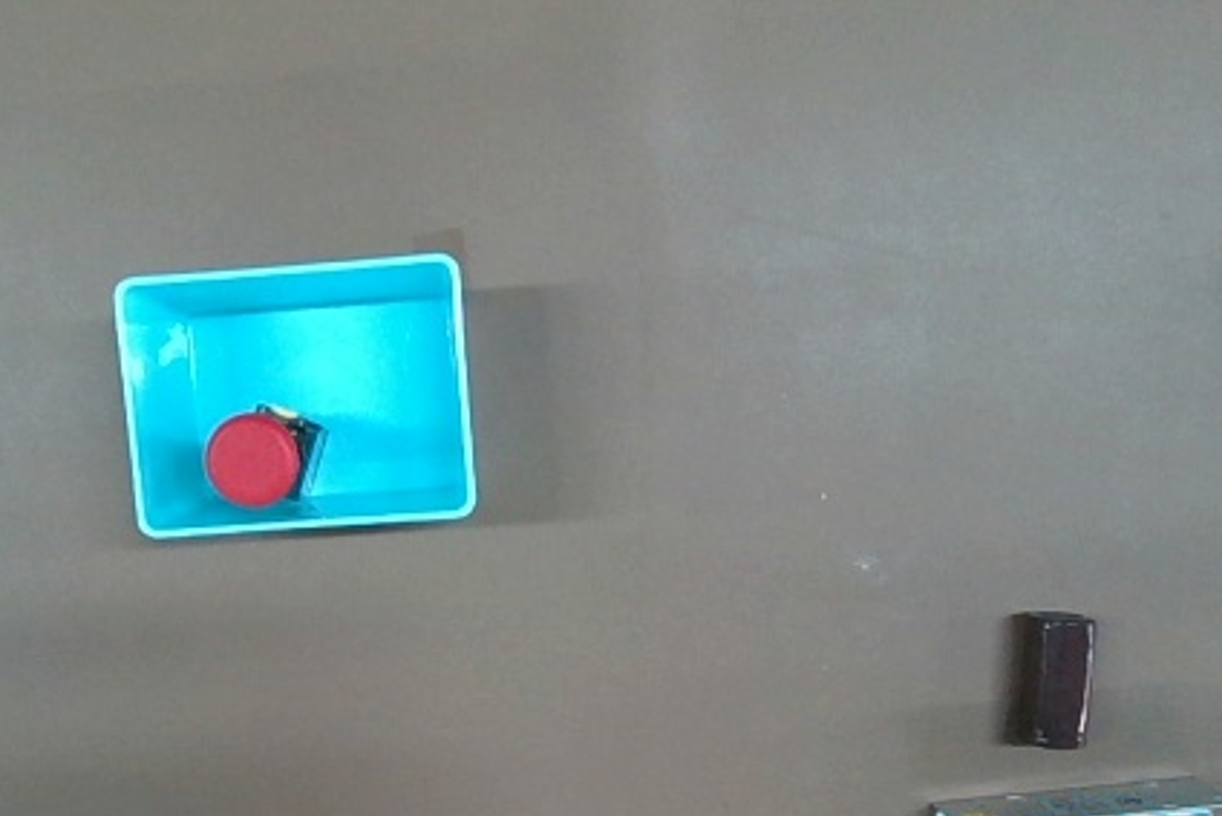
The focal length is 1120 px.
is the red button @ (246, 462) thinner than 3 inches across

yes

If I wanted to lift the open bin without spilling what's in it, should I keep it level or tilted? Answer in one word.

Level

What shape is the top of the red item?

Round, like a disc

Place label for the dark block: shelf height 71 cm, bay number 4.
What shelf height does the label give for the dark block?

The label gives a shelf height of 71 cm.

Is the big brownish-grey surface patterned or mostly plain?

It is mostly plain, with a few small pale specks and faint smudges.

